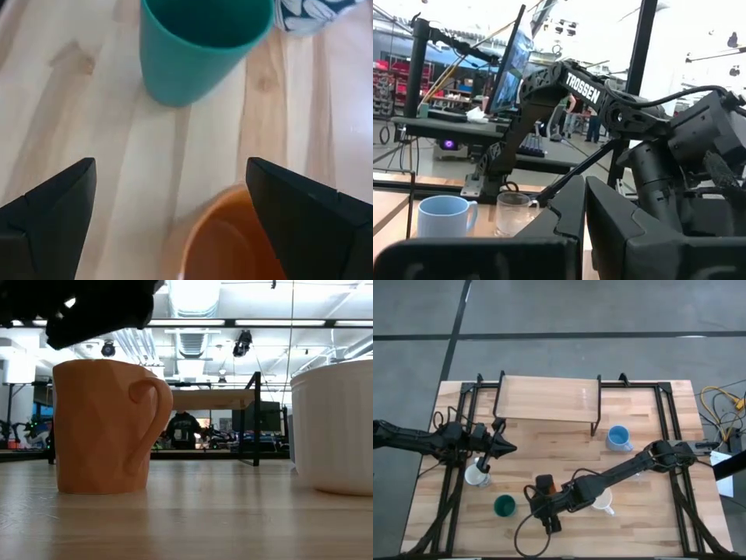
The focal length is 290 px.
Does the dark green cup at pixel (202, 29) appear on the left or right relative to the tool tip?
That's right.
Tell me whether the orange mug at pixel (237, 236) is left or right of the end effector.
My answer: right.
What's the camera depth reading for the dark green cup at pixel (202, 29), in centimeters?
Its depth is about 21.5 centimeters.
